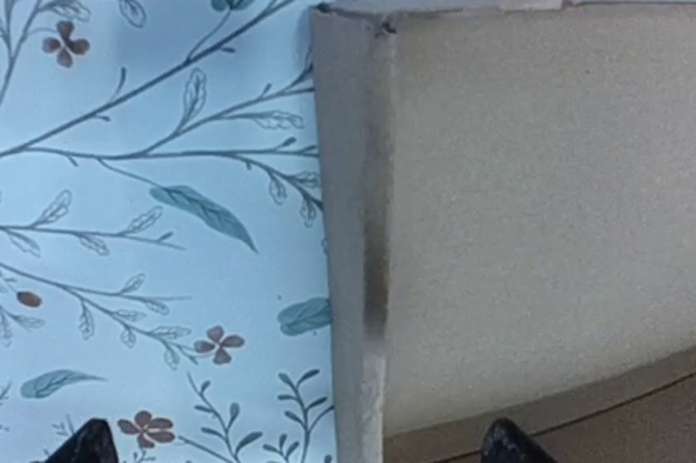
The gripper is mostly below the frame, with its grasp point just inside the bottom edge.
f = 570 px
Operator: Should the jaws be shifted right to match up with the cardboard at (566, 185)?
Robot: yes
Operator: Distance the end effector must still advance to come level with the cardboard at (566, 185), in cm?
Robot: 9.6 centimeters ahead.
